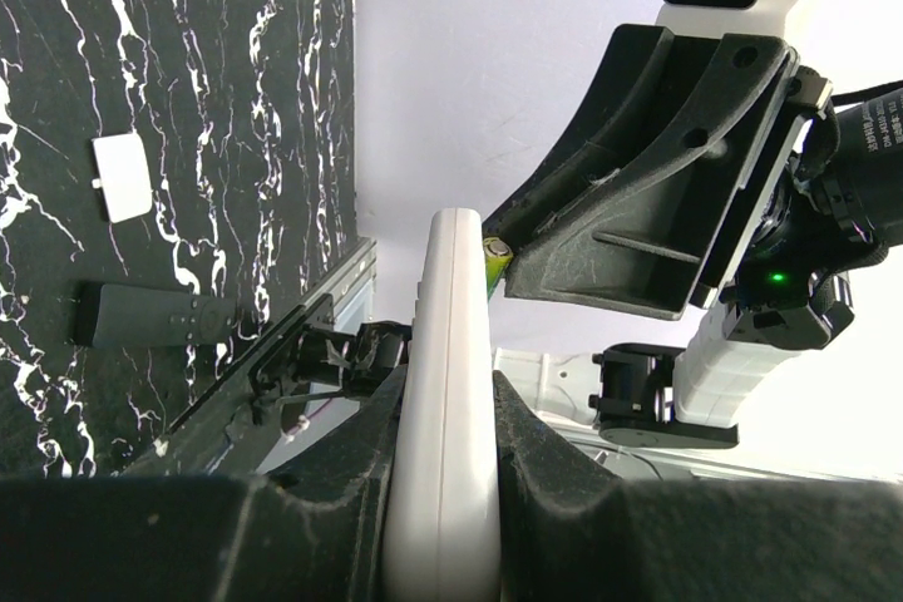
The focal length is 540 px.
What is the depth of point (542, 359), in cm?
55.3
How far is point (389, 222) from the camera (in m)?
0.84
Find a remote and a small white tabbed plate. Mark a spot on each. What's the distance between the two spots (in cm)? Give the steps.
Remote: at (129, 316), depth: about 33.1 cm
Small white tabbed plate: at (122, 182), depth: about 32.3 cm
Offset across the image: about 8.1 cm
Depth offset = 33.1 - 32.3 = 0.8 cm
Total distance = sqrt(offset across the image^2 + depth offset^2) = sqrt(8.1^2 + 0.8^2) = 8.1 cm
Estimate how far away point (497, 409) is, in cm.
10.8
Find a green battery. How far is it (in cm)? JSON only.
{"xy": [499, 253], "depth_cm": 18.0}
